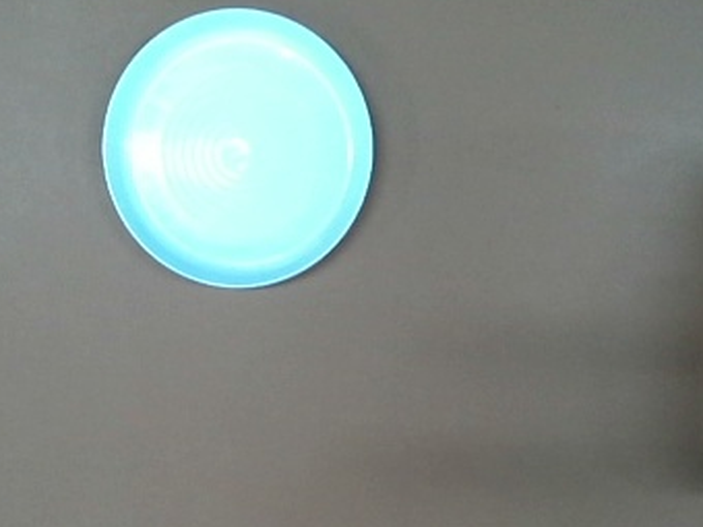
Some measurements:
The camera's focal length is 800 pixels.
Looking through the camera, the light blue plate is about 0.554 metres away.
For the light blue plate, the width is 0.184 metres.
